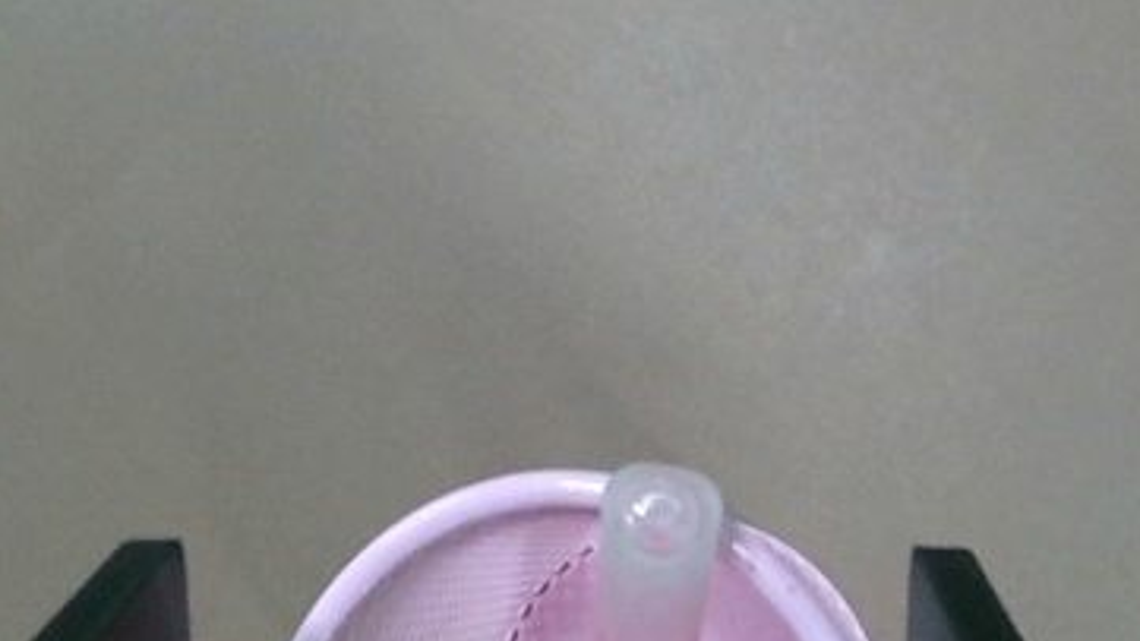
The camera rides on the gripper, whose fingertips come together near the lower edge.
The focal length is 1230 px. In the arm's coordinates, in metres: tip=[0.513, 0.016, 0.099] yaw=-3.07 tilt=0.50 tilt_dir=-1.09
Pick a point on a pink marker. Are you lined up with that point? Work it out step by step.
Pink marker: at (664, 509)
Going straight down, the gripper lands at: (683, 621)
Error right in the image: about 0.018 m
Error up in the image: about 0.014 m
Image right, in the arm's axes = (cos(yaw), sin(yaw)) = (cos(-3.07), sin(-3.07)) = (-0.997, -0.072)
Image up, in the arm's axes = (-sin(yaw), cos(yaw)) = (0.072, -0.997)
Move = error right * image right + error up * image up = 0.018 * (-0.997, -0.072) + 0.014 * (0.072, -0.997) = (-0.017, -0.015) m
Target = tip + move = (0.513, 0.016) + (-0.017, -0.015) = (0.496, 0.001) m
Distance to move = sqrt((-0.017)^2 + (-0.015)^2) = 0.023 m
Lined up (within 0.02 m)? 0.023 >= 0.02, so no
